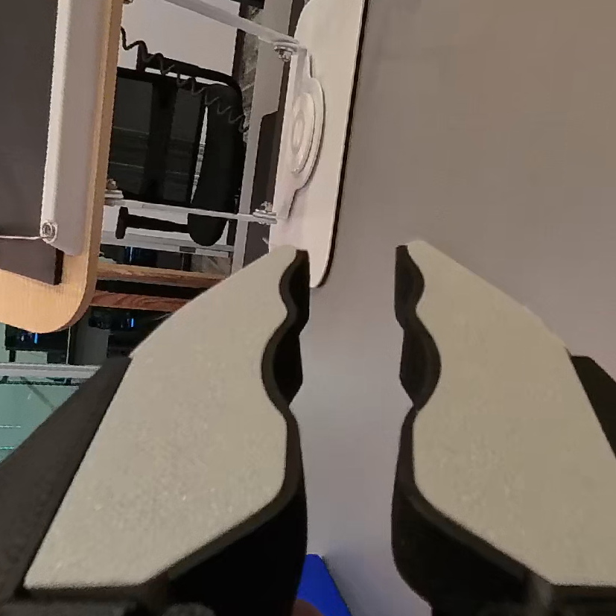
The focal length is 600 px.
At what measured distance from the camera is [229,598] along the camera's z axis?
7.0 cm

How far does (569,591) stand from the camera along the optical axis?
0.060 meters

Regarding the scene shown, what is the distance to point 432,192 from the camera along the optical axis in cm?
28.6

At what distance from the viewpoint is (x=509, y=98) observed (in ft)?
0.763

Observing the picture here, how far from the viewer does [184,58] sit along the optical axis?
4.454 meters

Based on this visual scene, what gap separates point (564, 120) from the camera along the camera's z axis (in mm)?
202

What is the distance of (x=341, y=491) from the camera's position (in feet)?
1.205

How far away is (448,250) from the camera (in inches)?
10.60

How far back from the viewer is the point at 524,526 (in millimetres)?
67
